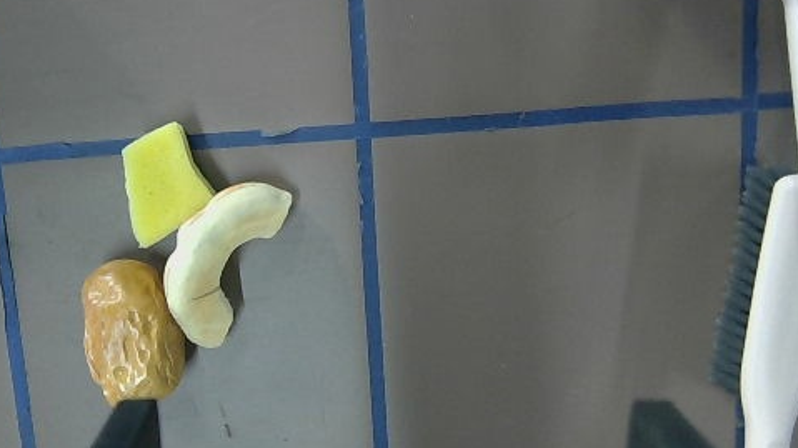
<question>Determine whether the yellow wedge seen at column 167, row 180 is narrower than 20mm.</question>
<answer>No.</answer>
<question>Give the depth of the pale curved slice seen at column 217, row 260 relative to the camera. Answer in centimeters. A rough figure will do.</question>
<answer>~48cm.</answer>
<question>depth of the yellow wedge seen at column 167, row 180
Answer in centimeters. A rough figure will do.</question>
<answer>~49cm.</answer>
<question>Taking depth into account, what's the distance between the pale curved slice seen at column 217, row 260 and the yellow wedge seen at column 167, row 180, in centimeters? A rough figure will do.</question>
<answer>~6cm.</answer>
